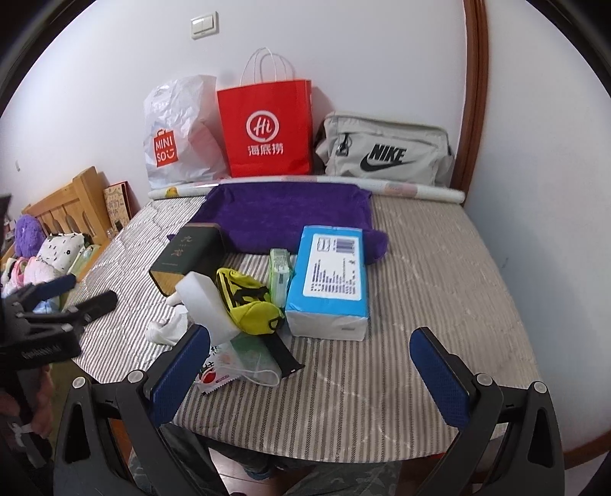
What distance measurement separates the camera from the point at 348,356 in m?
0.263

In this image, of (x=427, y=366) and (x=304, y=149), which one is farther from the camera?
(x=304, y=149)

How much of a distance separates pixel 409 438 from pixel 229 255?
388 mm

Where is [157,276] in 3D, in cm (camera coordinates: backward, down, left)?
(-29.6, 2.5, 22.6)

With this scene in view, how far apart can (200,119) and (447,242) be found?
65.9 centimetres

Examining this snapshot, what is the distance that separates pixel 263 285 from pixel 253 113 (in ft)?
1.456

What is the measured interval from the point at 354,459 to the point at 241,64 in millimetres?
859

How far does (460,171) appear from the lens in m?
0.624

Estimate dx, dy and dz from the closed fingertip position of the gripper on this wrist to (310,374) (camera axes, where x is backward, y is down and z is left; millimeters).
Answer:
(-119, 95, 1)

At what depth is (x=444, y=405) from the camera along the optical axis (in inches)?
2.65

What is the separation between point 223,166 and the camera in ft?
2.001

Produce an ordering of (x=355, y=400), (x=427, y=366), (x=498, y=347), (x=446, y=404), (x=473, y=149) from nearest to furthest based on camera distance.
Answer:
(x=446, y=404)
(x=427, y=366)
(x=355, y=400)
(x=498, y=347)
(x=473, y=149)

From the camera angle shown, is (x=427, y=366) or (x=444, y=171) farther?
(x=444, y=171)

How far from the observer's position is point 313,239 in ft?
1.079

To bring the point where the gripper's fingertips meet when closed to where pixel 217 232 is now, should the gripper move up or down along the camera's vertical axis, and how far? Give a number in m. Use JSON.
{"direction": "up", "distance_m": 0.081}

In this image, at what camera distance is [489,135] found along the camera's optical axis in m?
0.466

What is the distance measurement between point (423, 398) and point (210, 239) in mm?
368

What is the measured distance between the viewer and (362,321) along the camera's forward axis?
0.243 meters

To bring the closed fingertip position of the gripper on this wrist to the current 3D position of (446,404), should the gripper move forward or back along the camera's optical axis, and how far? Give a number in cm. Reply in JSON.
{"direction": "back", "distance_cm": 6.3}

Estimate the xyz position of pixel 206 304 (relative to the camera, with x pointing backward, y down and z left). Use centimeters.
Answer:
(-22.5, 4.7, 10.9)

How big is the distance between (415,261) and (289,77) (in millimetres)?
586

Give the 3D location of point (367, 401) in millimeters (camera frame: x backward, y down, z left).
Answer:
(-221, 157, -62)

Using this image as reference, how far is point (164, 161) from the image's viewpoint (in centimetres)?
51.5

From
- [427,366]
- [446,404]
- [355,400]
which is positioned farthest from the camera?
[355,400]

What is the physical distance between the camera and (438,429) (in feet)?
0.601

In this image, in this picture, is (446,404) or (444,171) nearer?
(446,404)

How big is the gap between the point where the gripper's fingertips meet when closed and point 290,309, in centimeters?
12.0
